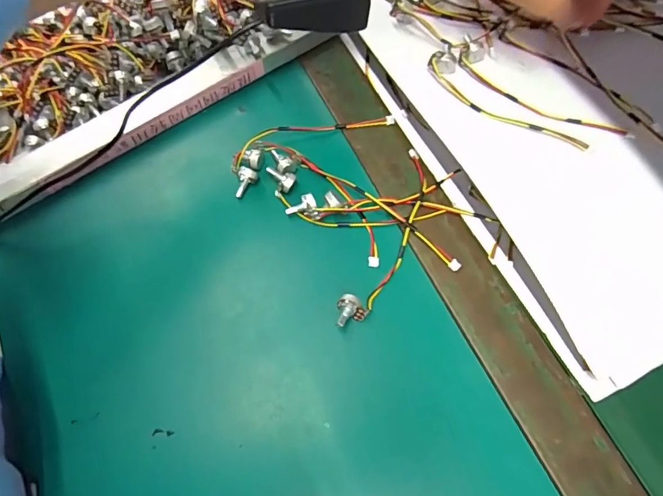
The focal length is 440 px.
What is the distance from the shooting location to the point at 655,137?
337 millimetres

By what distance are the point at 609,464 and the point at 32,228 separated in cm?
45.2

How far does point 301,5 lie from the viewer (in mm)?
269

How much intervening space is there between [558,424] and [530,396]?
0.91 inches

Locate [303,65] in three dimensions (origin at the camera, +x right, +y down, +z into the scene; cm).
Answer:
(-2.7, -17.4, 42.3)

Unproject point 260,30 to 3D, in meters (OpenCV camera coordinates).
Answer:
(-0.063, -0.195, 0.398)

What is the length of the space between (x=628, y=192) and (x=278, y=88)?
0.30m

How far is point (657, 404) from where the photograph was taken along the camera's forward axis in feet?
1.03

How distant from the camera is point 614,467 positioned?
0.936 ft

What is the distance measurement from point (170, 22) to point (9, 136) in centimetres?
16.9

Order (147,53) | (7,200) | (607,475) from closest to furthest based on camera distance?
(607,475) < (7,200) < (147,53)

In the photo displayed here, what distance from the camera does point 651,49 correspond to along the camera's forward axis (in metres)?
0.37

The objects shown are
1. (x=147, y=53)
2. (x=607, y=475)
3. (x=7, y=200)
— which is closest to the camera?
(x=607, y=475)

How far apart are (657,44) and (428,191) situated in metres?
0.23

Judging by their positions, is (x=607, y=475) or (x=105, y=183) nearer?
(x=607, y=475)

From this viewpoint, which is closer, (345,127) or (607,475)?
(607,475)

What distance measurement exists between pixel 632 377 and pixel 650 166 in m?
0.16

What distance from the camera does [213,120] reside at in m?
0.40

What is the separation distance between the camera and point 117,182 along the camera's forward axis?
0.37 m

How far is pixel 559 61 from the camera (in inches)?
15.06

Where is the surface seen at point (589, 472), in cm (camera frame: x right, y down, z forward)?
(16.4, 14.3, 28.3)

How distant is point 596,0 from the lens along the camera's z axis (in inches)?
13.17
